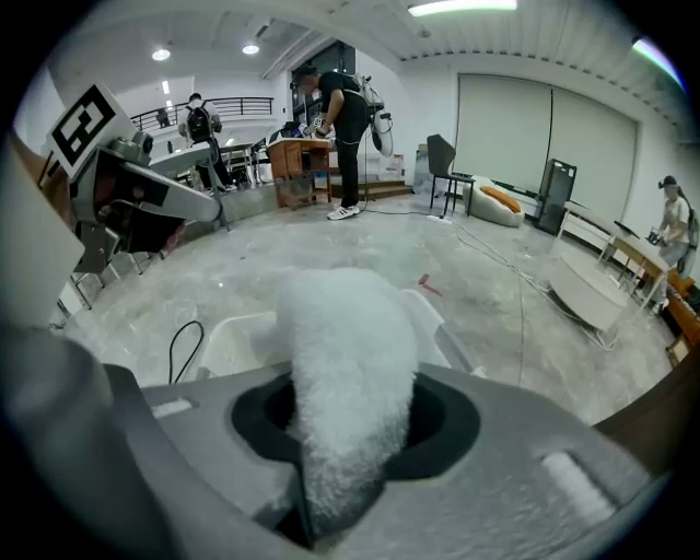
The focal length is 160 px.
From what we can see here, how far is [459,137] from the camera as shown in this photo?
2.363 metres

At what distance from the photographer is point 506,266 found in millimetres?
764

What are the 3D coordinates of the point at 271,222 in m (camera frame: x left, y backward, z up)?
(0.778, -1.458, 0.498)

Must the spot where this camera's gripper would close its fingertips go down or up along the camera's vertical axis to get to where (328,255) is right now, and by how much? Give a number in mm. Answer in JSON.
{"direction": "up", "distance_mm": 154}

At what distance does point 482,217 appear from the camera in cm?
161.1

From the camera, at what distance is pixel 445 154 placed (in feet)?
4.208

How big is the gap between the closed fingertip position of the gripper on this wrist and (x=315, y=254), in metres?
0.816

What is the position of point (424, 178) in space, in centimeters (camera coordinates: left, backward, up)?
(-131.5, -266.1, 175.7)

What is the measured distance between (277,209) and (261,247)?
1213 millimetres

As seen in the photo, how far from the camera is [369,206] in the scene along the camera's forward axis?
188.1 centimetres

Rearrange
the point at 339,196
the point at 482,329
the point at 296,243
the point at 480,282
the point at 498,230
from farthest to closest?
1. the point at 339,196
2. the point at 498,230
3. the point at 296,243
4. the point at 480,282
5. the point at 482,329

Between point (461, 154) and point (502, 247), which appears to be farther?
point (461, 154)

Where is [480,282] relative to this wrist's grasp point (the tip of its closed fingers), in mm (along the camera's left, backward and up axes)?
(-585, -538, 16)

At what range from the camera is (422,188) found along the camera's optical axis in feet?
9.125

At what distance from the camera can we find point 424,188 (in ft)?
9.022

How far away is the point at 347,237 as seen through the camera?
1.060 m

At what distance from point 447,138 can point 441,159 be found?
6.731 feet

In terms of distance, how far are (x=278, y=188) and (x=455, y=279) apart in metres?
2.140

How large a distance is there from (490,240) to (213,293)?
1.829m

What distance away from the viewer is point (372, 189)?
7.962 ft

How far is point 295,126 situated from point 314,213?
99.46 inches

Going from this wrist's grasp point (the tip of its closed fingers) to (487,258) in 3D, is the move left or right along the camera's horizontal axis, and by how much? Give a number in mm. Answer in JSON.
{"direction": "right", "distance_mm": 808}

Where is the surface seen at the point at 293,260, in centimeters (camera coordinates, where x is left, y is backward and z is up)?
(30.9, -83.0, 7.1)

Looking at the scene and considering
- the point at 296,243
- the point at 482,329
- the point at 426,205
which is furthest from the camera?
the point at 426,205

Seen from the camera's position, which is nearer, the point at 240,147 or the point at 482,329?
the point at 482,329

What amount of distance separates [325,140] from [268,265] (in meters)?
1.718

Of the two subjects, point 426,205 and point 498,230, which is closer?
point 498,230
